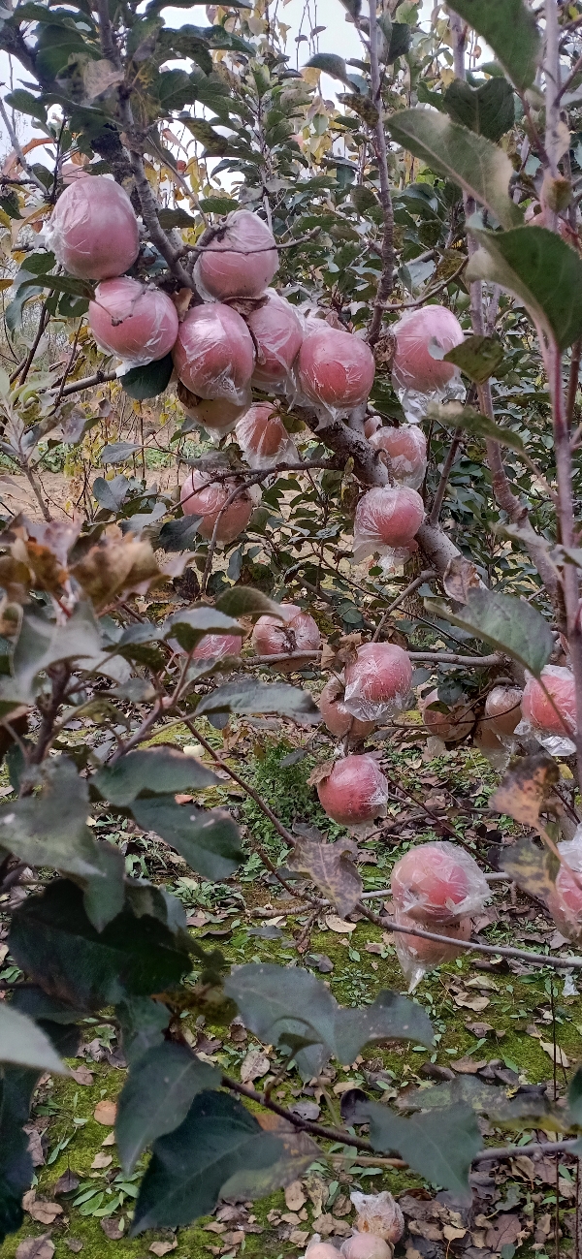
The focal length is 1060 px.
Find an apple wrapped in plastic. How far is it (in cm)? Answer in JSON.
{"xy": [93, 230], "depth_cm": 82.6}
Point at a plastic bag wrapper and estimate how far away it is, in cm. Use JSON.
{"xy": [426, 364], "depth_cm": 97.1}
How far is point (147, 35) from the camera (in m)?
0.788
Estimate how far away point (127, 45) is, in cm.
80.9
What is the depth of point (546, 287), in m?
0.551
